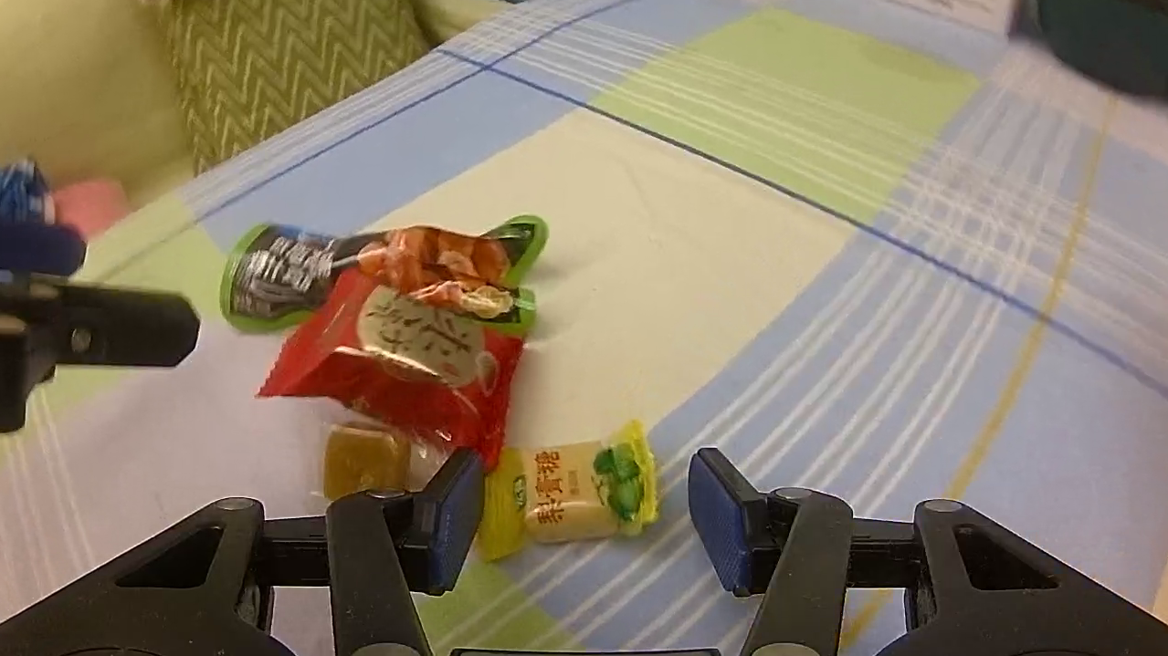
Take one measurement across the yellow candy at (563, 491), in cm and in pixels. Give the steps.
Actual span ≈ 2.4 cm
Edges: (555, 447), (573, 542)
Span in the image = sqrt((573 - 555)^2 + (542 - 447)^2) = 97 px
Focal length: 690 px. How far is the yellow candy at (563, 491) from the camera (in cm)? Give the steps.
Distance from the camera = focal length * actual span / span in the image = 690 * 2.4 / 97 = 17.1 cm
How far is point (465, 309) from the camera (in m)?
0.200
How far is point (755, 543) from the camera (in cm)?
9.7
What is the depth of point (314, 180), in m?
0.296
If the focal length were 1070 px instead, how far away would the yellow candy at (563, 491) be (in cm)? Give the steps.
Distance from the camera = focal length * actual span / span in the image = 1070 * 2.4 / 97 = 26.5 cm
